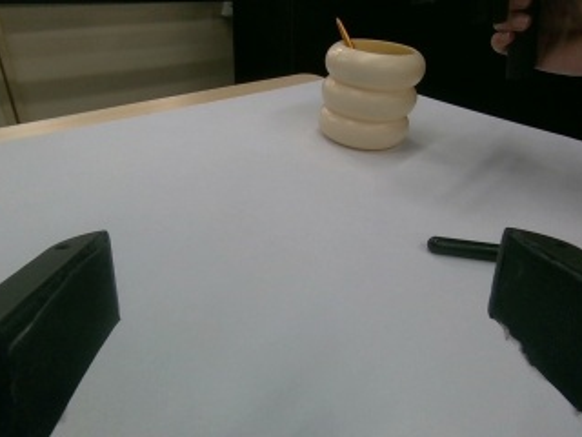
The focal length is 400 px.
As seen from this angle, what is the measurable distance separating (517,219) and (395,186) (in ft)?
0.339

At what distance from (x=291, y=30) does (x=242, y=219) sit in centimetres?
142.4

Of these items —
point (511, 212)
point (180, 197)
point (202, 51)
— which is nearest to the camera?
point (180, 197)

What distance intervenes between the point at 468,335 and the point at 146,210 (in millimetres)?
236

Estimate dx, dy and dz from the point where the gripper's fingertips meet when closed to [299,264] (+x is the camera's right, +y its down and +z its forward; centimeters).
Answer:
(0.3, 2.4, 15.2)

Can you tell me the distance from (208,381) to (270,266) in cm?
9.1

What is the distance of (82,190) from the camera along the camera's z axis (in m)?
0.314

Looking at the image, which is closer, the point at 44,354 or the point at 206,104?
the point at 44,354

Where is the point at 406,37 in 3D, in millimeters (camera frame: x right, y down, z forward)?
(322, -508, 1128)

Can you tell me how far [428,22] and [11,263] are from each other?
112.4 cm

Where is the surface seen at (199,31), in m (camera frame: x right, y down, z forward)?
(-0.400, -0.809, 1.683)

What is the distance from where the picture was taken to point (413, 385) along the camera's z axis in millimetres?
200

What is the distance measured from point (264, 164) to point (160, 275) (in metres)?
0.179

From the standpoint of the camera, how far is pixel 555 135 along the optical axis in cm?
53.3

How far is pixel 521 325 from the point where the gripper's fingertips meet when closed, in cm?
5.6

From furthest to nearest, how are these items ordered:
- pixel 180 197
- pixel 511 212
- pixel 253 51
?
pixel 253 51, pixel 511 212, pixel 180 197

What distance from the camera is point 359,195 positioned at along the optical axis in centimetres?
35.3

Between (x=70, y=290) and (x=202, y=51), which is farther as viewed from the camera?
(x=202, y=51)

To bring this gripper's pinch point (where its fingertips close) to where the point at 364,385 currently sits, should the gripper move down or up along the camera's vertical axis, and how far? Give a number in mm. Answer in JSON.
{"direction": "down", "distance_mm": 74}

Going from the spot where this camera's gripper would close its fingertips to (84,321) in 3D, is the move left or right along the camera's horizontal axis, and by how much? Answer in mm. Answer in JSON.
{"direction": "left", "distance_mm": 42}

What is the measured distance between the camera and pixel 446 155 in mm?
447

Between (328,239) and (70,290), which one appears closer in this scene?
(70,290)

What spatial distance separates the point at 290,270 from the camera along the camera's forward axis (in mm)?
260

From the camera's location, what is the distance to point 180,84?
1.722m

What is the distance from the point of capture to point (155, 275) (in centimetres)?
24.2

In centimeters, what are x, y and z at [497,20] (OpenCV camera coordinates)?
(18.8, -18.1, 37.2)

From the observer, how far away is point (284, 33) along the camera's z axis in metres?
1.516
